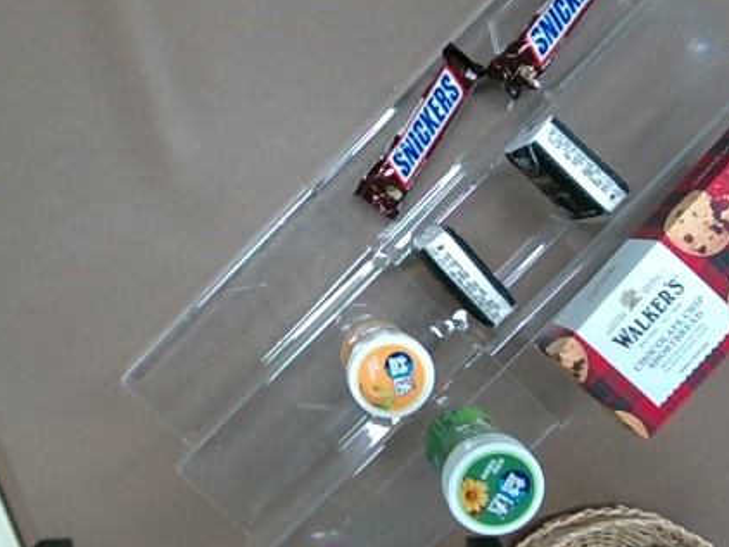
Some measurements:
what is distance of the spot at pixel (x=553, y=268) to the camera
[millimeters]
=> 596
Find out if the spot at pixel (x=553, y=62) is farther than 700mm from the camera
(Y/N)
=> N
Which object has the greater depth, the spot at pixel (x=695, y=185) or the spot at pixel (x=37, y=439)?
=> spot at pixel (x=37, y=439)
